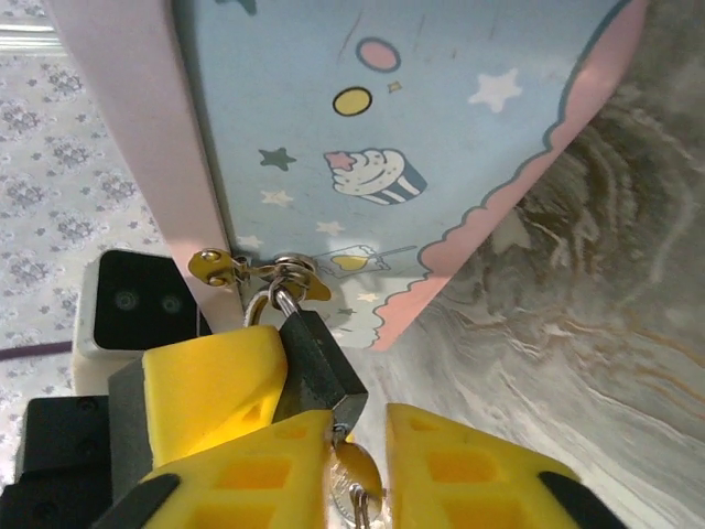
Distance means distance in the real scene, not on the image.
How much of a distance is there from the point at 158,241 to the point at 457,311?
1.957ft

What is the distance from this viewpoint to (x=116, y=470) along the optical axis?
0.116 m

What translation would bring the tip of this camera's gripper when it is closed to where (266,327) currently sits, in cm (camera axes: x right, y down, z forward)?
(-2.4, -1.9, 1.7)

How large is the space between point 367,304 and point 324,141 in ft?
0.224

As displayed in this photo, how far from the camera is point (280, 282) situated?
11.6cm

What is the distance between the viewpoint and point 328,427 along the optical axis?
3.32 inches

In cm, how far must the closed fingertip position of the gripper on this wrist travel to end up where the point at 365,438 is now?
35.3

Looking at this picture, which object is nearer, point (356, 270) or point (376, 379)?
point (356, 270)

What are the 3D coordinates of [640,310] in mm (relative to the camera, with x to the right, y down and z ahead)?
(64, 10, 95)

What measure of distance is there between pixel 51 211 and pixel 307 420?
2.377 feet

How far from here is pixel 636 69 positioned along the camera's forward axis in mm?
90

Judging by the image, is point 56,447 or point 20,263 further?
point 20,263

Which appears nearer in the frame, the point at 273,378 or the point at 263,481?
the point at 263,481

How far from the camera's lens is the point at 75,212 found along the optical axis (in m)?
0.648

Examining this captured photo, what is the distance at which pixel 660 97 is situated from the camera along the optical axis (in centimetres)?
8.5

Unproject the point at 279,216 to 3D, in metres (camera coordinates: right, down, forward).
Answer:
(-0.017, -0.011, 0.099)

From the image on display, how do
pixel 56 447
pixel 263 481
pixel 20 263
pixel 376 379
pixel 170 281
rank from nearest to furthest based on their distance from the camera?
1. pixel 263 481
2. pixel 56 447
3. pixel 170 281
4. pixel 376 379
5. pixel 20 263

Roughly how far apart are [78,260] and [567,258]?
0.706m

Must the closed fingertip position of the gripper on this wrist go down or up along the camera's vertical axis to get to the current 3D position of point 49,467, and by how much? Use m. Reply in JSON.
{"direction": "down", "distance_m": 0.026}

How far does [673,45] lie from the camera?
82mm

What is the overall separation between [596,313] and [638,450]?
32 millimetres

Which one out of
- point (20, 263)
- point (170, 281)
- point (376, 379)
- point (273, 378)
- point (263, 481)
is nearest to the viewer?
point (263, 481)

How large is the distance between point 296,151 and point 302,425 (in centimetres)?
5.2

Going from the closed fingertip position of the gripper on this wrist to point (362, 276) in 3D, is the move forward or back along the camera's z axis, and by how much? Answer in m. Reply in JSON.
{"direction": "forward", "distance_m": 0.027}

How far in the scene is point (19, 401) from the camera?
1.991 ft

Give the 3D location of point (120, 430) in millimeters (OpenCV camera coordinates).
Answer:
(-64, 45, 116)

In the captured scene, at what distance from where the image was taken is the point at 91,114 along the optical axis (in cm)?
66.6
